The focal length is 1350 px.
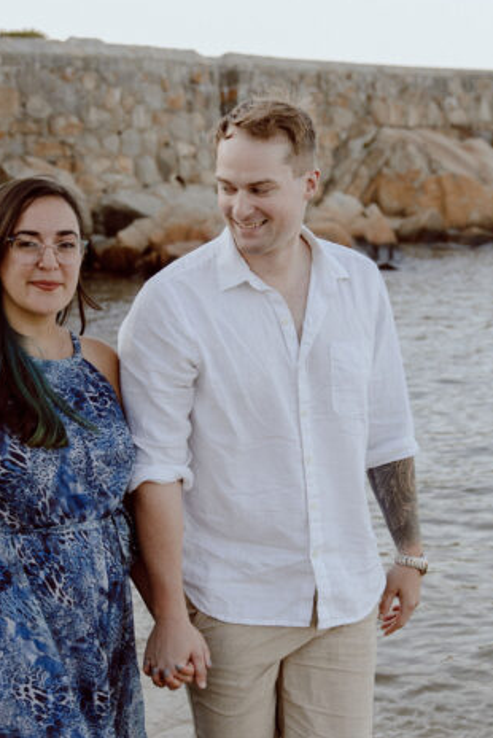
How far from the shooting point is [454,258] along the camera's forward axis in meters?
22.1

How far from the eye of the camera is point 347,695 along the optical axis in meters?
2.74

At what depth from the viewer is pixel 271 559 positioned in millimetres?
2711

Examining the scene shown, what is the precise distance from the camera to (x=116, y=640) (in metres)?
2.69

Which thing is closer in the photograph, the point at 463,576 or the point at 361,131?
the point at 463,576

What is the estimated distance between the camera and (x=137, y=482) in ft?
8.83

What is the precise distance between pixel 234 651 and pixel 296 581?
0.19 meters

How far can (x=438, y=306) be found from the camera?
16493 millimetres

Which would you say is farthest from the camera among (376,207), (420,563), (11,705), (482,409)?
(376,207)

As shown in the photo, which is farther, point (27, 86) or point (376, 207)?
point (376, 207)

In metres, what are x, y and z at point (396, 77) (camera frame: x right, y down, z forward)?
(2.74, -5.30, 24.71)

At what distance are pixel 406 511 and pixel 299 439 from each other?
430mm

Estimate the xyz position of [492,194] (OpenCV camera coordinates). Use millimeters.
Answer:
(4554, -3221, 25048)

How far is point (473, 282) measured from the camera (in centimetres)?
1896

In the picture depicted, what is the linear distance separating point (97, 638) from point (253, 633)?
318 mm

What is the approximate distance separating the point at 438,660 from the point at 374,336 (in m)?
2.59

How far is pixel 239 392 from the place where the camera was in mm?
2710

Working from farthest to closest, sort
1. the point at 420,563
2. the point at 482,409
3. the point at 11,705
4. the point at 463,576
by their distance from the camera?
the point at 482,409 > the point at 463,576 > the point at 420,563 > the point at 11,705

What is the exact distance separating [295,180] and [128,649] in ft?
3.33

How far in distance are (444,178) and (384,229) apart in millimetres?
2842

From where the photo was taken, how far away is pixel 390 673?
5031 millimetres

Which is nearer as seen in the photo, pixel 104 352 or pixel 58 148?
pixel 104 352

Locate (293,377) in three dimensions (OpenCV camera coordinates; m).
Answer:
(0.10, 0.02, 2.72)
